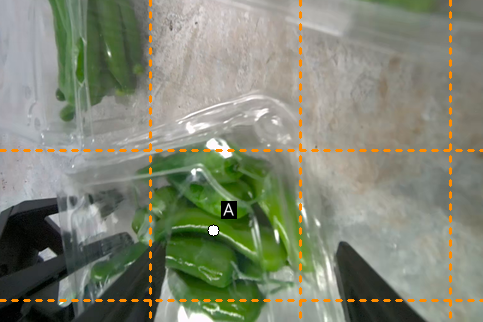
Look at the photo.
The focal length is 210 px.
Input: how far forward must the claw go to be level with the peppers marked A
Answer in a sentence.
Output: Projected onto the approach axis, the distance from the fingertips to the peppers marked A comes to 2.8 centimeters.
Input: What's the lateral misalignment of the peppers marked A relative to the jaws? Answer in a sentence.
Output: The lateral offset of the peppers marked A from the gripper fingertips is 2.6 centimeters to the left.
